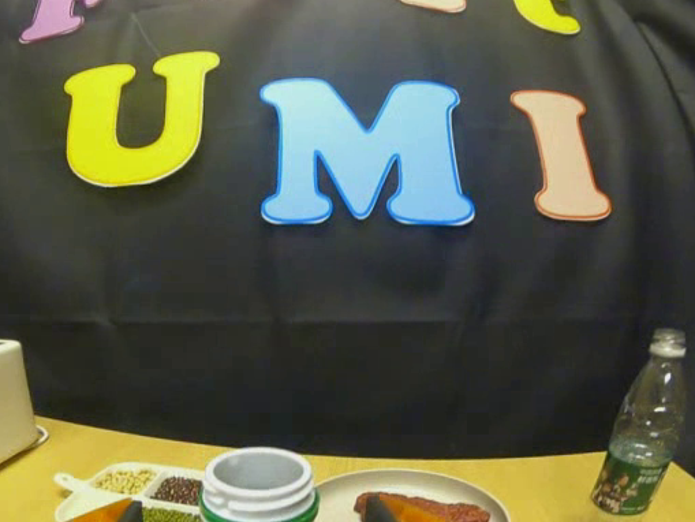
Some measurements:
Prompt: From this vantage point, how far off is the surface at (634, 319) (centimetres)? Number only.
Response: 64.2

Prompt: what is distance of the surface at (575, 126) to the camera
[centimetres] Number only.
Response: 67.9

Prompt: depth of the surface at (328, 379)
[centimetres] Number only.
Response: 63.7

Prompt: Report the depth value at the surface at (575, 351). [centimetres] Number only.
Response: 64.3

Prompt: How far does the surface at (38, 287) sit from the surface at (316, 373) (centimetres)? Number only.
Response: 51.1

